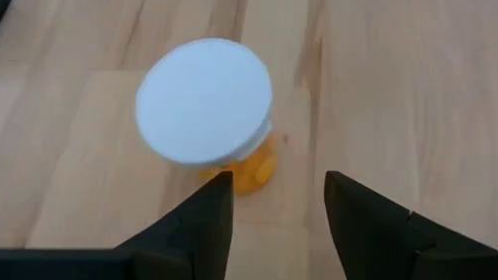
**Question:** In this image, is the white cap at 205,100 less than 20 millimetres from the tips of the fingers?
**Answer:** No

